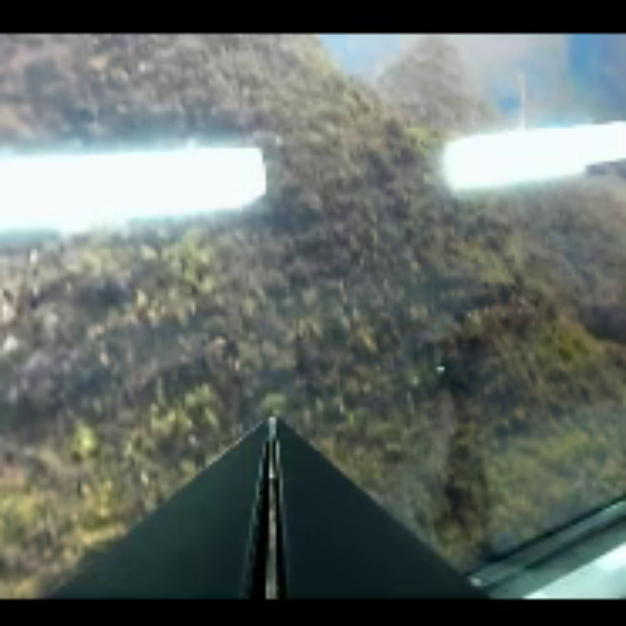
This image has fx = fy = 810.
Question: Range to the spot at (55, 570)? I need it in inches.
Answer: 15.9 in

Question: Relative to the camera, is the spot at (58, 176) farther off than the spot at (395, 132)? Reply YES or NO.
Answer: NO

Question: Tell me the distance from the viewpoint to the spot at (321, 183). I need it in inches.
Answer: 20.1 in

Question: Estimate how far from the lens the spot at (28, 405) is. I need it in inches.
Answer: 15.8 in

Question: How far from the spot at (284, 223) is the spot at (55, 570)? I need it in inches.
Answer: 9.3 in

